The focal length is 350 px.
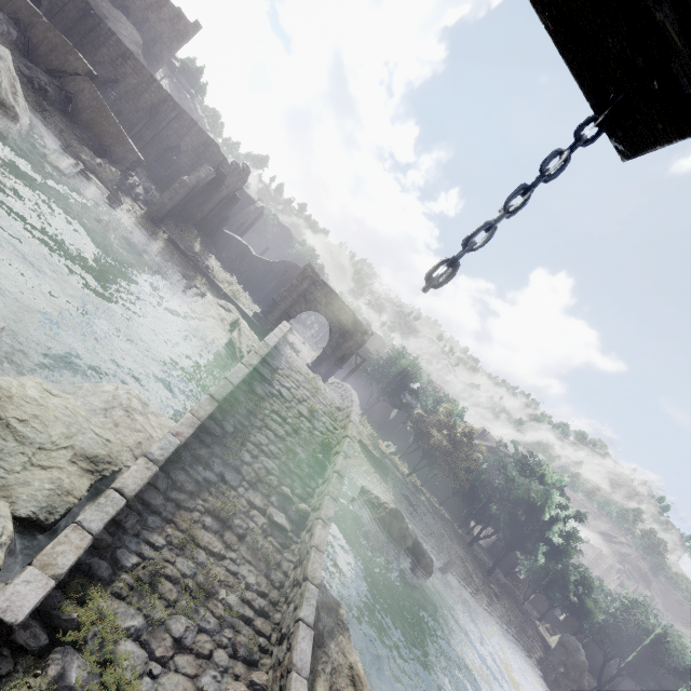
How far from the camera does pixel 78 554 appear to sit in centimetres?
399

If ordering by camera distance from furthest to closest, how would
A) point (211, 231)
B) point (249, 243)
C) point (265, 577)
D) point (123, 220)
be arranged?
1. point (249, 243)
2. point (211, 231)
3. point (123, 220)
4. point (265, 577)

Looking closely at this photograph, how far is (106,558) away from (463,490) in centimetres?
3942

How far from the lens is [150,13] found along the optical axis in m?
55.6

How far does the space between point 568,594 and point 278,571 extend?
42.9 meters

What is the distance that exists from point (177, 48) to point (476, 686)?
287 ft

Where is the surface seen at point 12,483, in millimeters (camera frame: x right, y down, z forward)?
(-4459, 1843, 4625)

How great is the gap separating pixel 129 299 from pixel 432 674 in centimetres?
2118

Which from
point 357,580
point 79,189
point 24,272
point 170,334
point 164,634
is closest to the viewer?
point 164,634

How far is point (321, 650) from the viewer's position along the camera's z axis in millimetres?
6660

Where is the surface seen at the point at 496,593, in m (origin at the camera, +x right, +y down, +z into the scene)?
(13.96, 22.97, 32.03)

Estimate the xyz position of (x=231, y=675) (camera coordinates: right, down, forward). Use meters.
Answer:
(-1.67, 4.82, 5.05)

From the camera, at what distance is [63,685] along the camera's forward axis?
11.6 feet

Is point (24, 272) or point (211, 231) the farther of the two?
point (211, 231)

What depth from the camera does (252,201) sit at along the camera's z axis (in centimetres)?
4478

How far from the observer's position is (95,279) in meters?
15.6

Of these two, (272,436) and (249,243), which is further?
(249,243)

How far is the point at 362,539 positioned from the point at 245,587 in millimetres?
14106

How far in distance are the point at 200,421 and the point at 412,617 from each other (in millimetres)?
15941

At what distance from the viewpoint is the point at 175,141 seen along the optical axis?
33.9 metres

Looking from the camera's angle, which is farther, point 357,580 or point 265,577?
point 357,580

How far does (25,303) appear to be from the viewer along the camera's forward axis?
943 cm

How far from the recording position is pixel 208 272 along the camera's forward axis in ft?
86.1
